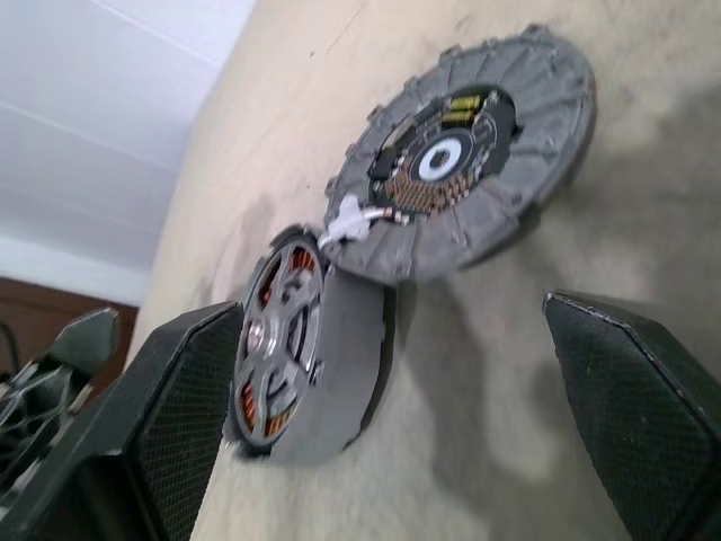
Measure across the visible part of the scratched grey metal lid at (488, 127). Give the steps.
Real size ≈ 8.8 cm
Edge pixels: (348, 271), (571, 44)
Size in the image = sqrt((571 - 348)^2 + (271 - 44)^2) = 318 px
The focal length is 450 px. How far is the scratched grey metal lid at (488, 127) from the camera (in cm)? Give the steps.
Distance from the camera = focal length * real size / size in the image = 450 * 8.8 / 318 = 12.5 cm
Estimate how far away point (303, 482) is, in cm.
17.8
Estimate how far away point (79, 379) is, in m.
0.24
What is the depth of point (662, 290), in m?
0.09
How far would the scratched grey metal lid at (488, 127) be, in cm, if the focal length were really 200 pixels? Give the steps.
Distance from the camera = focal length * real size / size in the image = 200 * 8.8 / 318 = 5.5 cm
